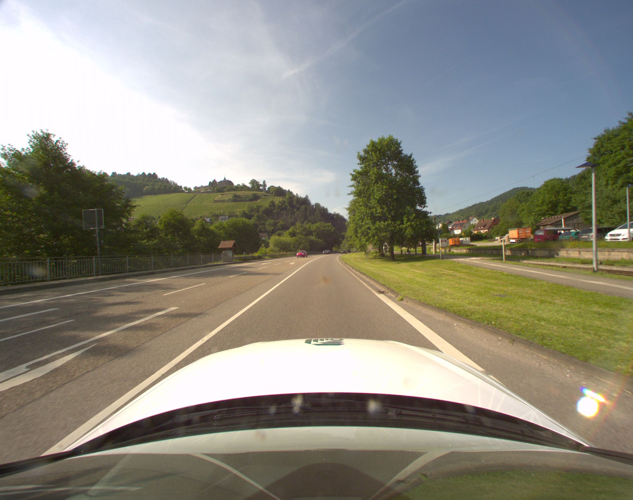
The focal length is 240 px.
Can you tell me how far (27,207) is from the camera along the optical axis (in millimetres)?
16759

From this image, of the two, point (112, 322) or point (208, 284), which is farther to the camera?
point (208, 284)

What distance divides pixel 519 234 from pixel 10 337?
73547 mm

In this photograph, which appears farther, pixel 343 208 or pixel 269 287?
pixel 343 208

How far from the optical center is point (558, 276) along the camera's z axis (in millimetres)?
9613

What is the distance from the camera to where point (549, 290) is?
733 centimetres

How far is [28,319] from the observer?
5.57 m

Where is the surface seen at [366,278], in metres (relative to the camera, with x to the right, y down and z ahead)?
(2.41, 1.56, 12.38)

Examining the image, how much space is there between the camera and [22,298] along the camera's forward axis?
835 centimetres

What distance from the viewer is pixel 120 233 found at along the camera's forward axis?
69.9 ft

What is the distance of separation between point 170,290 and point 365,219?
2102cm

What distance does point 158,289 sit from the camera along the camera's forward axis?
32.5 ft

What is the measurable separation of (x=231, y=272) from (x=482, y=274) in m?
15.5

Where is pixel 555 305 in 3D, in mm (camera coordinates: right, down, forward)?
(5513, 1321, 5565)

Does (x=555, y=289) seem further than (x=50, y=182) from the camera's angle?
No

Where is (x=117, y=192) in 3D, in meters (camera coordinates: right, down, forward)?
(-22.65, -6.12, 26.34)

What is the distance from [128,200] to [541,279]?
33.5m

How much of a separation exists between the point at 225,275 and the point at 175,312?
9.89m

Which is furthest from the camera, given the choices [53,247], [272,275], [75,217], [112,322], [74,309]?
[75,217]

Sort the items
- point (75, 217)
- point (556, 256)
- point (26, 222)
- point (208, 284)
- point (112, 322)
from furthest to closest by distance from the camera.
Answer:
point (556, 256)
point (75, 217)
point (26, 222)
point (208, 284)
point (112, 322)

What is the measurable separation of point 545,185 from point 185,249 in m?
91.2

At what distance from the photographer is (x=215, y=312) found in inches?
235

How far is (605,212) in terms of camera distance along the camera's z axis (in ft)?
96.7
